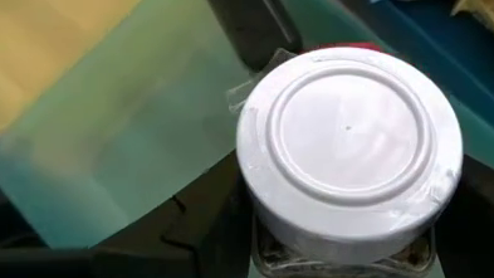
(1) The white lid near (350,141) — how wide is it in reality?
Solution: 4.3 centimeters
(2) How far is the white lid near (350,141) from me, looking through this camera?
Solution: 7.7 centimeters
